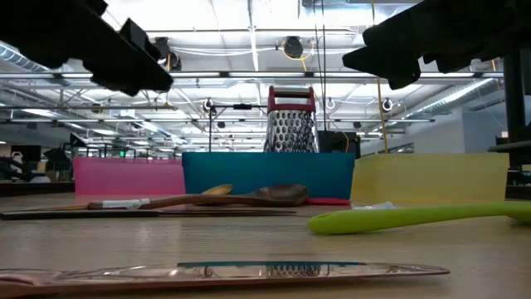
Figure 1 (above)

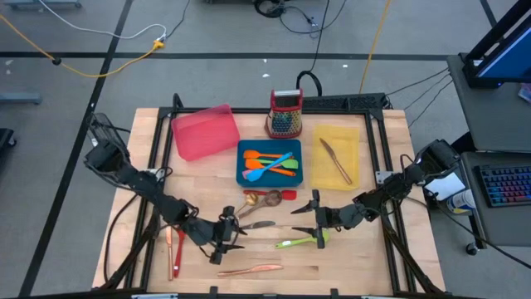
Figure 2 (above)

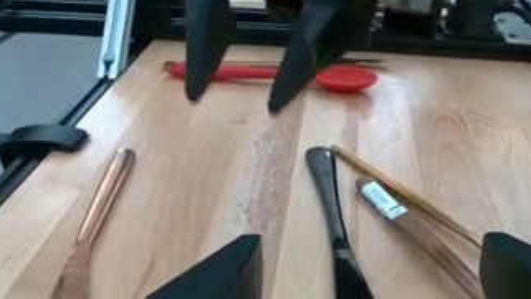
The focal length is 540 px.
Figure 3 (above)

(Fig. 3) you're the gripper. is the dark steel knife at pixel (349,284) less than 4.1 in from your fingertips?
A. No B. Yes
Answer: A.
